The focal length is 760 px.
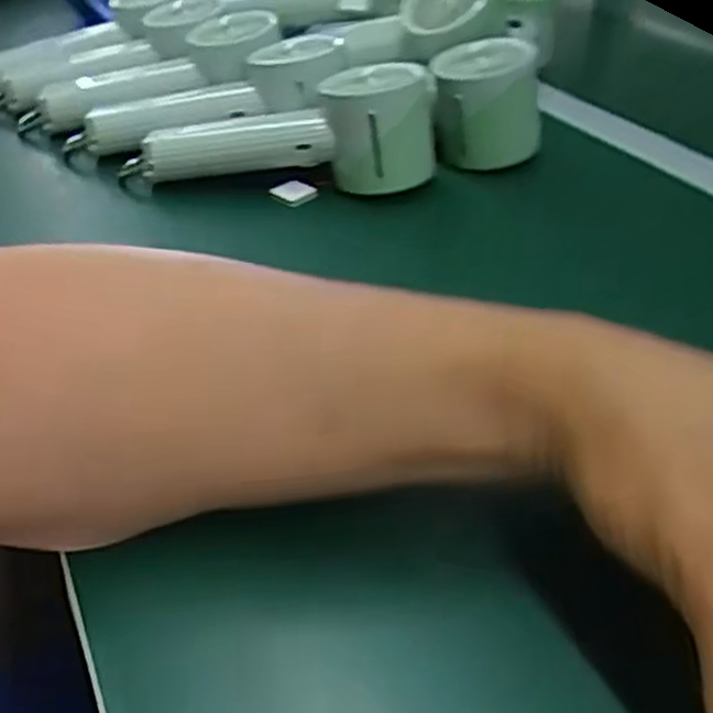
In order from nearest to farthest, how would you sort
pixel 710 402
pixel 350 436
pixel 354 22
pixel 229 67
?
pixel 710 402 < pixel 350 436 < pixel 229 67 < pixel 354 22

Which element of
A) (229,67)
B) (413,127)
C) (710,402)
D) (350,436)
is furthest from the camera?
(229,67)

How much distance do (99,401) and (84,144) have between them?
1.068 ft

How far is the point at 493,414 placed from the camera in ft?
0.719

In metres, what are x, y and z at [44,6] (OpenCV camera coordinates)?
(-0.361, -0.406, 0.879)

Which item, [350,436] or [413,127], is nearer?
[350,436]

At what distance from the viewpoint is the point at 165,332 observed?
23.7 cm

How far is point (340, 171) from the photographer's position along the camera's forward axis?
1.523ft

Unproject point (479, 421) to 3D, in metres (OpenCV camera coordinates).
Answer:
(0.036, 0.019, 0.221)

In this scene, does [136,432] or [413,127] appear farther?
[413,127]

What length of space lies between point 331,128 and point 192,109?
0.104m

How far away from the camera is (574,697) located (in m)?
0.240

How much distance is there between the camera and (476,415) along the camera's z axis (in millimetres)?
220

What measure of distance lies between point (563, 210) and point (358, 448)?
42.0 centimetres

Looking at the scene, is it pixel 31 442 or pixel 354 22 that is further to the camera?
pixel 354 22

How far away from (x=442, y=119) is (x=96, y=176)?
8.94 inches

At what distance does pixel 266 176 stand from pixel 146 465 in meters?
0.266

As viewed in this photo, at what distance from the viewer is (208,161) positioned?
0.458 metres

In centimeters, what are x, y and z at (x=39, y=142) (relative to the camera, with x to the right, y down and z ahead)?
(-22.6, -15.3, 54.2)

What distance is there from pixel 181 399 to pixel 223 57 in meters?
0.350

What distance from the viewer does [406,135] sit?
430 millimetres

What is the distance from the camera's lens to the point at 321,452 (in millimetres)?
234

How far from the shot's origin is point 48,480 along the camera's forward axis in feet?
0.775
